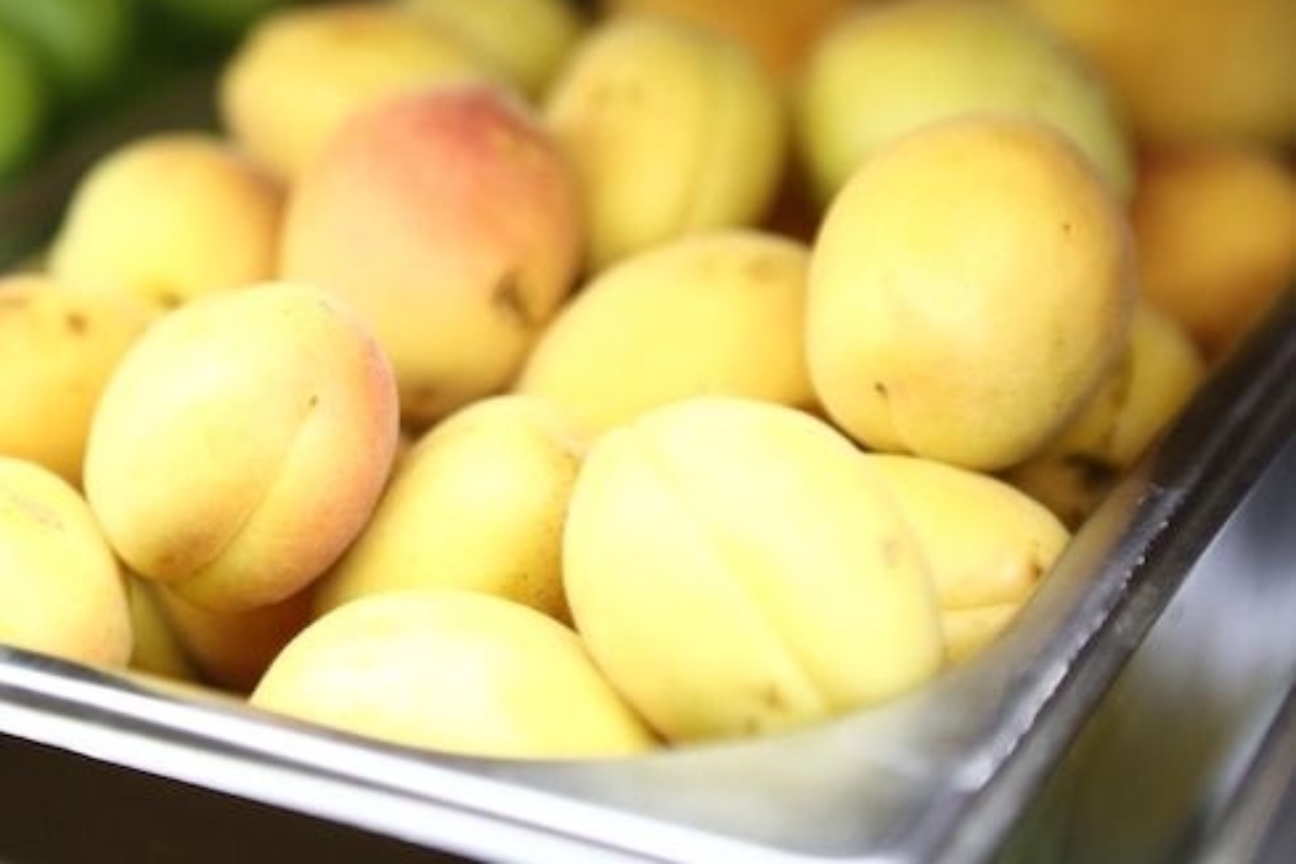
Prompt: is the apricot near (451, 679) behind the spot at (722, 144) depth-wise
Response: no

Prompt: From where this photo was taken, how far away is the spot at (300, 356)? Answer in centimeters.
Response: 41.2 cm

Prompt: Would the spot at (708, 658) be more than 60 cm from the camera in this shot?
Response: no

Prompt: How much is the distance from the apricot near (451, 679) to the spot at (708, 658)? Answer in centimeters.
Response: 3.1 cm

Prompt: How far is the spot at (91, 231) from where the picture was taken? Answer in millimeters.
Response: 500 mm

